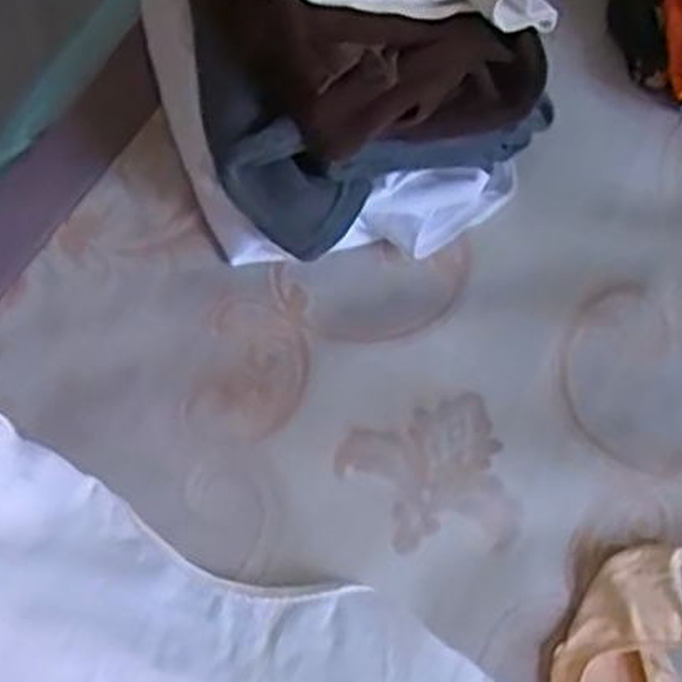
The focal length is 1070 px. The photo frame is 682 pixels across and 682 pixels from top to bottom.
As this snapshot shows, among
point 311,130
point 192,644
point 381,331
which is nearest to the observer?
point 192,644

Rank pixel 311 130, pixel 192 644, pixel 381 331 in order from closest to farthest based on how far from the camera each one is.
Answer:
pixel 192 644 < pixel 311 130 < pixel 381 331

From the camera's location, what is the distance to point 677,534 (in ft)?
1.908

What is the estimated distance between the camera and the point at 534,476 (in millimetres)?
598

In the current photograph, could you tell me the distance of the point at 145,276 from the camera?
0.651 m

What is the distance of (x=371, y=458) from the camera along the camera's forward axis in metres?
0.604

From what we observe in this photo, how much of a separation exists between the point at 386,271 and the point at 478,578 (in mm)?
196

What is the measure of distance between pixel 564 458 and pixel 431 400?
8.3cm

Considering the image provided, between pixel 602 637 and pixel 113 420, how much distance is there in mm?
293

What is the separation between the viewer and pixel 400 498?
59.4cm

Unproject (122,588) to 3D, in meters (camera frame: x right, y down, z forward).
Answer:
(-0.106, 0.120, 0.520)

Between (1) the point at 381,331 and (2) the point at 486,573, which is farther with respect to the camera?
(1) the point at 381,331

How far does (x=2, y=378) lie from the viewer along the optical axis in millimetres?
607

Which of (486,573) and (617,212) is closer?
(486,573)

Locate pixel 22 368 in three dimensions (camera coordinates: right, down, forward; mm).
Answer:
(-181, 16, 614)

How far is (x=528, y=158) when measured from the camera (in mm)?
685

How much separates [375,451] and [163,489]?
0.120 m

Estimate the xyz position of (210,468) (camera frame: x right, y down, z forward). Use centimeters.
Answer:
(-7.3, 7.2, 60.5)

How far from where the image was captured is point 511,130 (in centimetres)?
65.5

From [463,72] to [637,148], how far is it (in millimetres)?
157

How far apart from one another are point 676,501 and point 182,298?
310 mm

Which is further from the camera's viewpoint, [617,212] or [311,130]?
[617,212]

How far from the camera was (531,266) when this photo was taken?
653 millimetres
